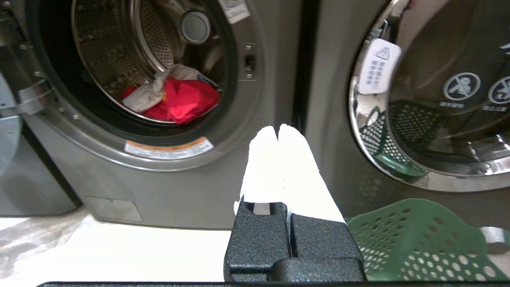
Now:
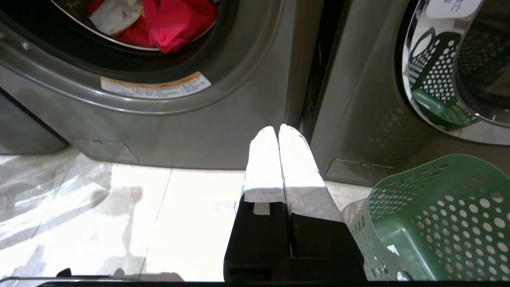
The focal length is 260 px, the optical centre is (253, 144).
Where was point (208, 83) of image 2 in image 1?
[211, 146]
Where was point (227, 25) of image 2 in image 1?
[228, 102]
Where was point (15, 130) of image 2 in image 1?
[37, 191]
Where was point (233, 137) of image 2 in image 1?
[230, 194]
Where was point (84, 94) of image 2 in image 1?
[111, 155]
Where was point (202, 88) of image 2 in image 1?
[206, 150]
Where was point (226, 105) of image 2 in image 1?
[224, 164]
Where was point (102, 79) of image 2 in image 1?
[126, 142]
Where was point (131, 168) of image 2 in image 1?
[134, 229]
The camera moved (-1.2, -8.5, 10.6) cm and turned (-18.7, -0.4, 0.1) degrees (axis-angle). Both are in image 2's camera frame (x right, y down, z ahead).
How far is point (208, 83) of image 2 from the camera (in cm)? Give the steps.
In image 1: (211, 146)
Lens distortion: small
With the camera's turn undone = (211, 146) rotated by (18.7, 0.4, -0.1) degrees = (211, 58)
Shift in y = 58 - 83 = -25 px
Pixels from centre = 58 - 144 = -86 px
Depth = (focal length · move down - pixels from centre · move ahead) / shift = (260 · (-8.5) - (-86) · 10.6) / (-25) = (-2210 - (-911.6)) / (-25) = -1298.4 / (-25) = 51.9 cm
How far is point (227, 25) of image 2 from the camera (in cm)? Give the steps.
In image 1: (228, 102)
Lens distortion: small
With the camera's turn undone = (228, 102) rotated by (18.7, 0.4, -0.1) degrees = (227, 7)
Shift in y = 7 - 25 = -18 px
Pixels from centre = 7 - 144 = -137 px
Depth = (focal length · move down - pixels from centre · move ahead) / shift = (260 · (-8.5) - (-137) · 10.6) / (-18) = (-2210 - (-1452.2)) / (-18) = -757.8 / (-18) = 42.1 cm
